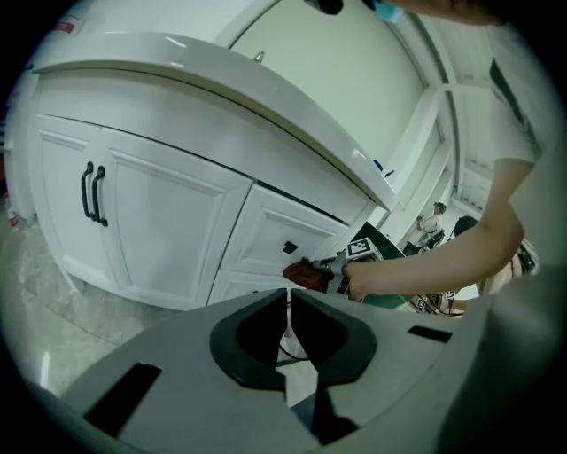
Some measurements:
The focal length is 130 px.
The spot at pixel (386, 289) is how far from the camera? (in cm) Just the number.
19.9
Let me know the depth of the spot at pixel (254, 235). (in cm) Just the number.
27.6
The spot at pixel (299, 230) — depth? (in cm) Just the number.
31.4
Need depth of the spot at pixel (342, 186) from the camera. (in cm) Just the number.
27.9
depth of the spot at pixel (397, 226)
(in cm) Just the number.
164.8
Give me the depth of the spot at pixel (297, 161). (in cm) Just the number.
22.0
Compute the depth of the spot at pixel (196, 180) in camera coordinates. (in cm) Just the number.
18.5
how far the spot at pixel (254, 235) from the spot at pixel (297, 161)
(in cm) Just the number.
16.7
